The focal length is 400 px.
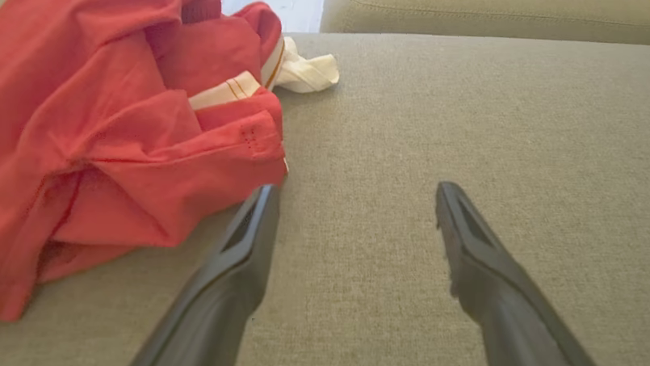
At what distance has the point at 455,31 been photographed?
57.7cm

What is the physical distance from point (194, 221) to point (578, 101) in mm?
306

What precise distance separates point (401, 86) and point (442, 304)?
0.189 m

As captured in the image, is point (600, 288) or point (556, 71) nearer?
point (600, 288)

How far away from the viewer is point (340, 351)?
0.630ft

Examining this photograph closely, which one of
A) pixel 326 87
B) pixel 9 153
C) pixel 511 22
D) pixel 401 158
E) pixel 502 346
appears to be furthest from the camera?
pixel 511 22

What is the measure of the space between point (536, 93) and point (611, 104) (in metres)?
0.062

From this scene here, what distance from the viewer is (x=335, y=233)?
231mm

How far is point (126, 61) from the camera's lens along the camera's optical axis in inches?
7.66

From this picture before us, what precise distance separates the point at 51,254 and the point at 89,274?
0.81 inches

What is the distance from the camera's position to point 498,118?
0.292 m

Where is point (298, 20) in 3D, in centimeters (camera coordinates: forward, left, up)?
(120.0, 8.6, 50.9)

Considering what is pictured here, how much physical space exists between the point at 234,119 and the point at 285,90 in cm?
9.5

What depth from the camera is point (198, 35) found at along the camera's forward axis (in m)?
0.255

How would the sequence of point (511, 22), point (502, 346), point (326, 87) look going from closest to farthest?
point (502, 346) → point (326, 87) → point (511, 22)

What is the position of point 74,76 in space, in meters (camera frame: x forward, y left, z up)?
(0.184, 0.116, 0.049)

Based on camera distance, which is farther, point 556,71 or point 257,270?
point 556,71

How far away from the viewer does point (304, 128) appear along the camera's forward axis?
0.289m

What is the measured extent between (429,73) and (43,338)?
1.035 ft

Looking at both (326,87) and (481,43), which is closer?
(326,87)

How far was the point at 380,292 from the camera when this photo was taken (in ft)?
0.681

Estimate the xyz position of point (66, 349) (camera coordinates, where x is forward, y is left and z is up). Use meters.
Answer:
(0.197, 0.119, -0.076)

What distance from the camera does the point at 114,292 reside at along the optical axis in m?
0.213
